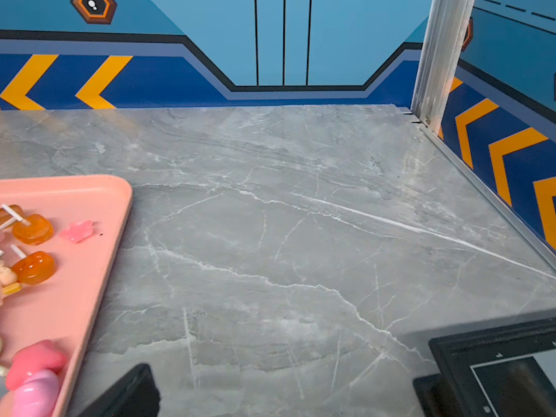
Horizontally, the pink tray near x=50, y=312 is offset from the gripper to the left.
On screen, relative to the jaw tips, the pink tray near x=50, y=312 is higher.
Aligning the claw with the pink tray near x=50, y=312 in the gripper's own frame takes 0.17 meters to the left and 0.07 meters down.
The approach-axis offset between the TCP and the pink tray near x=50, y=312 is 0.09 meters.
